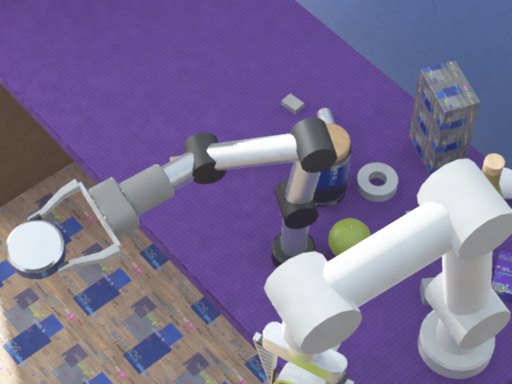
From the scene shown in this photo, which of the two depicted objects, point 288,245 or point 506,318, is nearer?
point 506,318

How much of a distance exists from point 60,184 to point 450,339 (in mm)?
1476

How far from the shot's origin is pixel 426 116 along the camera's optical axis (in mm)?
1986

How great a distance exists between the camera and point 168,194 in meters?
1.773

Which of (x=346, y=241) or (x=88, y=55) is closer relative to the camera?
(x=346, y=241)

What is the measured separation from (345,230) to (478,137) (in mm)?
855

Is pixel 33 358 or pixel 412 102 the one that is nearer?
pixel 412 102

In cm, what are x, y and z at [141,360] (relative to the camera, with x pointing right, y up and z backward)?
(-26.4, -38.8, -269.9)

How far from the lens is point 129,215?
1.741 metres

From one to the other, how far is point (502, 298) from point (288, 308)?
1.839 ft

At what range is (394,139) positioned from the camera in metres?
2.090

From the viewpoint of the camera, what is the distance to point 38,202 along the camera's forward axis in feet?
9.698

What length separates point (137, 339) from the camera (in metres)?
2.730

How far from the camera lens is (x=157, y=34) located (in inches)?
87.99

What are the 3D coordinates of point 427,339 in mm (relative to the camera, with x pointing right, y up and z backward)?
(266, -229, -1814)

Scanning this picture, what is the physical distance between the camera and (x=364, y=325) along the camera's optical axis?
1.868 metres

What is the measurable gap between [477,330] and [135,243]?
133.8 cm
